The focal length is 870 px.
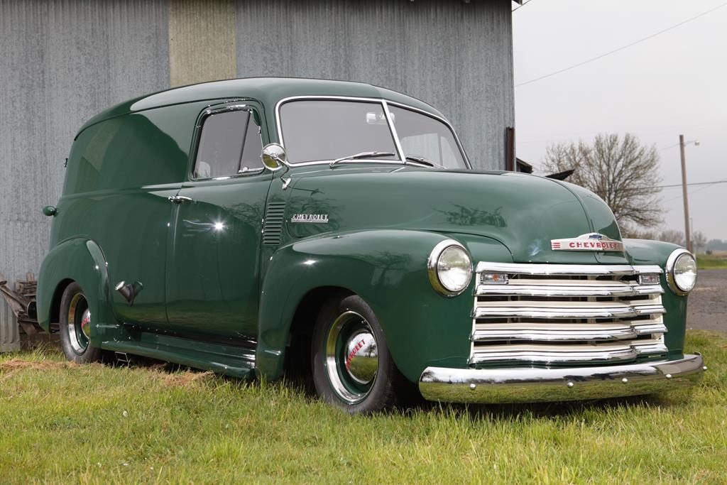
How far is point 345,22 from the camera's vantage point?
1212cm

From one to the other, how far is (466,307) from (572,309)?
59 cm

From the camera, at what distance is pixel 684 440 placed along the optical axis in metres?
4.14

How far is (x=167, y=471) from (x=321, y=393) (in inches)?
56.0

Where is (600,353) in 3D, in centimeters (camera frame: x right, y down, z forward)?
(125, 59, 457)

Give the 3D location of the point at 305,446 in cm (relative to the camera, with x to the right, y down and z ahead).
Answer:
(-28, 98, 419)

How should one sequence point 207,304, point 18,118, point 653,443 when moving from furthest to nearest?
1. point 18,118
2. point 207,304
3. point 653,443

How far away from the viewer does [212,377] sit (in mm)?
5883

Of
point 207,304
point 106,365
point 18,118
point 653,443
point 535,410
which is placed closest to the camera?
point 653,443

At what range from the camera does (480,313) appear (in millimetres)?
4305

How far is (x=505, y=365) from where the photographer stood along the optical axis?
4371mm

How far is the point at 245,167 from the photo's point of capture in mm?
5973

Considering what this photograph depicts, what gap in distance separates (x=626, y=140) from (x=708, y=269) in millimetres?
8702

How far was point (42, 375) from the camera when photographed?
6.48 metres

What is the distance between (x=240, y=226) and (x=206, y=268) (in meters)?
0.46

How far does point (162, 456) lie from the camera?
13.2 feet

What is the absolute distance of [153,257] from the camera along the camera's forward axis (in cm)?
657

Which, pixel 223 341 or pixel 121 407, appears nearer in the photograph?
pixel 121 407

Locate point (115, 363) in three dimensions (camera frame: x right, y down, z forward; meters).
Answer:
(-2.16, 1.05, 7.59)

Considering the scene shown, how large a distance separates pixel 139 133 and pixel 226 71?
4698 mm

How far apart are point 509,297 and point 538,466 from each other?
1.03 meters

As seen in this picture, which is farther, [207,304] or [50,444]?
[207,304]

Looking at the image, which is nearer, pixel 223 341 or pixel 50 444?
pixel 50 444
